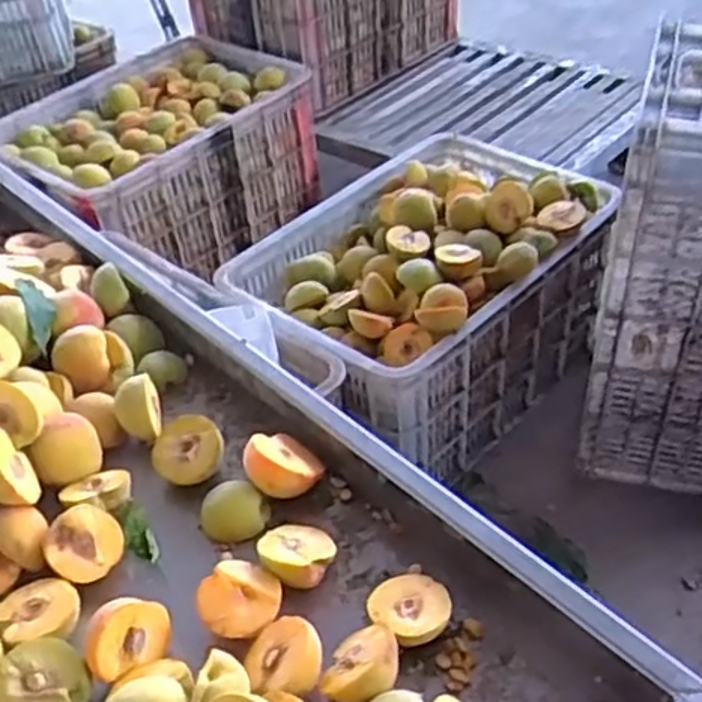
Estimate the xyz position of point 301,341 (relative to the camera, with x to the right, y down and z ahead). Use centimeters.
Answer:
(-6.1, -0.7, 108.6)

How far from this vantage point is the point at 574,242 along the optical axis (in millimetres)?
1240

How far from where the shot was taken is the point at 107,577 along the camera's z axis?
2.202 feet

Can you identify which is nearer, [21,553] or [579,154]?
[21,553]

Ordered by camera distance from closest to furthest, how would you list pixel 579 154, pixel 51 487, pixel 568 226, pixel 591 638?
pixel 591 638 < pixel 51 487 < pixel 568 226 < pixel 579 154

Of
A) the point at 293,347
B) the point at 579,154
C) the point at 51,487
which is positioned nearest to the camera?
the point at 51,487

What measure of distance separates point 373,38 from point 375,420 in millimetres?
1055

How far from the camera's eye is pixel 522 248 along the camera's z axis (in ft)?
3.781

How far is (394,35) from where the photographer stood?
1939mm

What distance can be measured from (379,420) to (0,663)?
616 millimetres

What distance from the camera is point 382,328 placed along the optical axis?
3.662ft

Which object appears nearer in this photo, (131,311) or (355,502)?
(355,502)

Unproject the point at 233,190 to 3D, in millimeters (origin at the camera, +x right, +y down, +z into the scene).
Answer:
(-207, -277, 1592)

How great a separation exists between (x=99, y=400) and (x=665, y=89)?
0.704 metres

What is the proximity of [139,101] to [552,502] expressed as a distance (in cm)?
106.0

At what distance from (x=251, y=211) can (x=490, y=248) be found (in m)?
0.601

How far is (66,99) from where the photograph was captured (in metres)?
1.655

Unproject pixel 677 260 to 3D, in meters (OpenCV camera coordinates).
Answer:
(0.366, -0.097, 0.981)

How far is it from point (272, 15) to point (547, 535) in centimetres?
112.5

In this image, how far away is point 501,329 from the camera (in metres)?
1.168

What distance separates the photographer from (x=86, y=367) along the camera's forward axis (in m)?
0.832

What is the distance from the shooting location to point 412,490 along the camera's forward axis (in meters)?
0.661

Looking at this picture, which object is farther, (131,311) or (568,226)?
(568,226)
